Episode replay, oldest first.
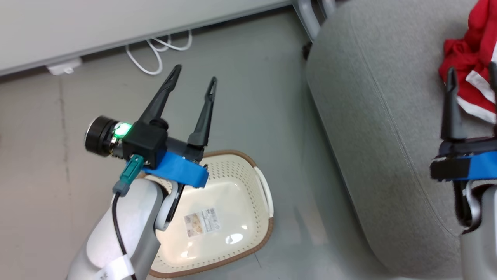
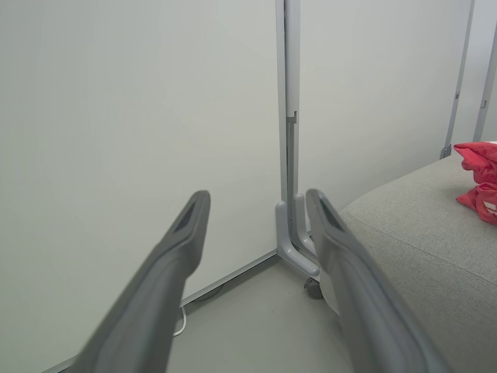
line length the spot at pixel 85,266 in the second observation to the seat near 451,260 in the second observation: 64.0 cm
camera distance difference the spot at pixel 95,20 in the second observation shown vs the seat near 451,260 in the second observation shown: 7.0 cm
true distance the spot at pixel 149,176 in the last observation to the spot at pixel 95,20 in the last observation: 28.5 cm
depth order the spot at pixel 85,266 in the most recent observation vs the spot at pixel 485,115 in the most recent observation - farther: the spot at pixel 485,115 in the most recent observation
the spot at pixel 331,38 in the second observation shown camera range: 68.4 cm
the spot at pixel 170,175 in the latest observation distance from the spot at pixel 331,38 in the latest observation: 58.0 cm
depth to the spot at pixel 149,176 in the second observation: 53.3 cm
